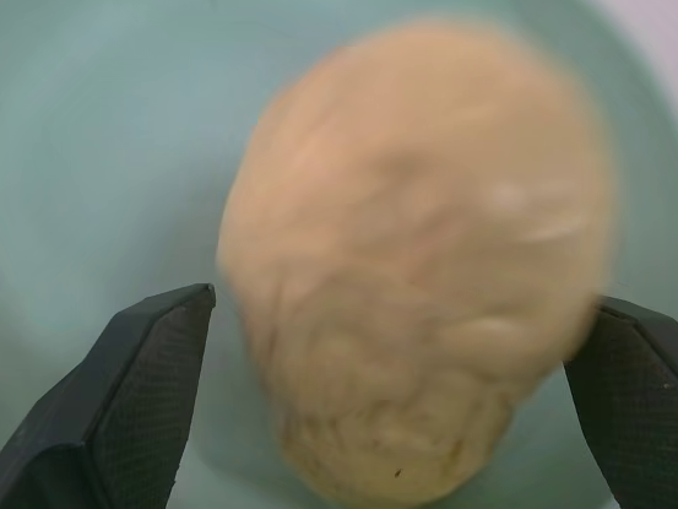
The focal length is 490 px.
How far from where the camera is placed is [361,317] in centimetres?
7.0

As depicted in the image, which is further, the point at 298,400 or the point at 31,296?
the point at 31,296

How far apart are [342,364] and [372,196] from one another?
2.6 cm

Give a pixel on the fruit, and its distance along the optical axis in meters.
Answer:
[416, 275], 0.068 meters

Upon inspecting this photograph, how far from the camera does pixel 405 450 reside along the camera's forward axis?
76mm

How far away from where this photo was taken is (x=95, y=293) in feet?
0.372

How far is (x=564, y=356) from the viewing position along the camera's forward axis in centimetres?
8.1

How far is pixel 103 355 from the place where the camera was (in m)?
0.066

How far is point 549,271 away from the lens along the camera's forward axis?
0.235ft

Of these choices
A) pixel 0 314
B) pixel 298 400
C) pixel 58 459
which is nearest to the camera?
pixel 58 459

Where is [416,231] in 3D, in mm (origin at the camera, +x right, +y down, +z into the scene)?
(11, -3, 67)

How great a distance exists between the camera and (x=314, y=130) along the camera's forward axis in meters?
0.074

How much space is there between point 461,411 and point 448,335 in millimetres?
14

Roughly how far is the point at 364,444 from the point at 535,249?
0.131 ft

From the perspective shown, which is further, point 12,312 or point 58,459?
point 12,312

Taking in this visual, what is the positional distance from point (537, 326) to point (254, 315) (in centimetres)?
4.4

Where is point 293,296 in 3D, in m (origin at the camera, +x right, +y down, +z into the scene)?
(-0.007, 0.006, 0.073)

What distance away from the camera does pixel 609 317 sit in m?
0.077
